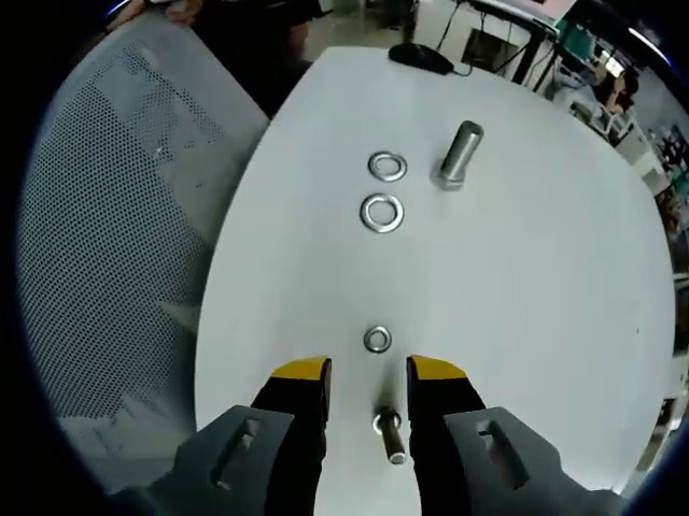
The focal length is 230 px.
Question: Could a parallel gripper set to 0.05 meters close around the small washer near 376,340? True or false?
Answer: true

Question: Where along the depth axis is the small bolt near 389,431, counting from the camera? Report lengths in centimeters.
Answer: 10.8

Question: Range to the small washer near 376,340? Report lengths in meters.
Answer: 0.152

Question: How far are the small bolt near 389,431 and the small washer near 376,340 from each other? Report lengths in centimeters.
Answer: 6.6

